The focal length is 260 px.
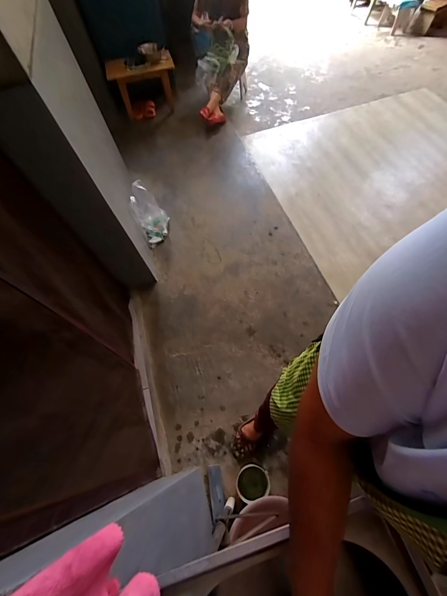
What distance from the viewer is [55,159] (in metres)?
0.869

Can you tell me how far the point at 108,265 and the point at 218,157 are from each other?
142.7 centimetres

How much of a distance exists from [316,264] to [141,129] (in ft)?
5.777

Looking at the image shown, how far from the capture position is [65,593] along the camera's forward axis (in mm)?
185

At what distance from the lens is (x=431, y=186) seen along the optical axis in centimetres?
190.8

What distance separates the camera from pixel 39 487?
0.497 meters

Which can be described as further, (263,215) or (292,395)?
(263,215)

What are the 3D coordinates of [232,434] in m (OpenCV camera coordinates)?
(0.041, 0.610, 1.185)

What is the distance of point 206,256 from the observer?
164.1cm

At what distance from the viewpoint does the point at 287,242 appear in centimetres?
170.0

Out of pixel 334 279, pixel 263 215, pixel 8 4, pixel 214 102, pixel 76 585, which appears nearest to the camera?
pixel 76 585

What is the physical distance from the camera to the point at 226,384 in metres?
1.283

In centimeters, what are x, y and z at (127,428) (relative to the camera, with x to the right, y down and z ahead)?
(-37.5, 50.9, 103.3)

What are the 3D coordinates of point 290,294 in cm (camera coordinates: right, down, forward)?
(38.7, -2.1, 154.0)

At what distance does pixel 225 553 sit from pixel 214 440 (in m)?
0.868

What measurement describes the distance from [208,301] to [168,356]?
37.8 cm

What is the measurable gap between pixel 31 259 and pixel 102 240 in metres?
0.482

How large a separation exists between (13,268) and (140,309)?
91.2cm

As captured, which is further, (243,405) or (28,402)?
(243,405)

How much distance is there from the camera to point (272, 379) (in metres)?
1.283

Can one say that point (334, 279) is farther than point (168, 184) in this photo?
No

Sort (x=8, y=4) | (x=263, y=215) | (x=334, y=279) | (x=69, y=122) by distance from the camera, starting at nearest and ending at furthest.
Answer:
(x=8, y=4) < (x=69, y=122) < (x=334, y=279) < (x=263, y=215)

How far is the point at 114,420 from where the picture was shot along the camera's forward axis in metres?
0.942
